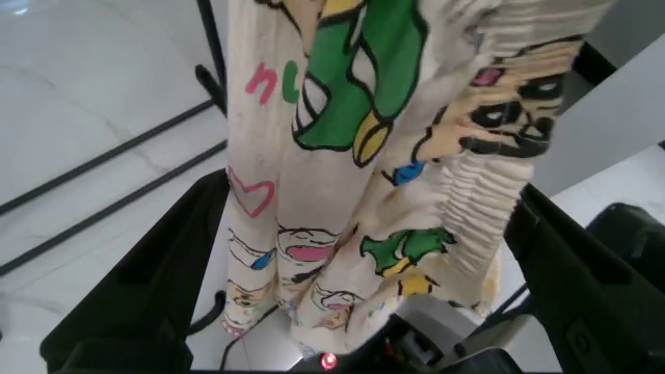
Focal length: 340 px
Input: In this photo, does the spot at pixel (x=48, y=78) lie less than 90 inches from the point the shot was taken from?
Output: yep
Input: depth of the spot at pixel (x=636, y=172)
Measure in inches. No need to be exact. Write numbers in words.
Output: forty-three inches
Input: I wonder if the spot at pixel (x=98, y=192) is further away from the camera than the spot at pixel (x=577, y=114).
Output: yep
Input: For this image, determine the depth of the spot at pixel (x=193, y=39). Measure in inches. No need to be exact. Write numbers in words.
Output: forty-three inches
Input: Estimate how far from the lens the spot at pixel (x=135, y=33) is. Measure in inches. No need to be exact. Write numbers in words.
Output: forty-two inches
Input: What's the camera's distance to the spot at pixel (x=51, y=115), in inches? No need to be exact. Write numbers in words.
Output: thirty-six inches
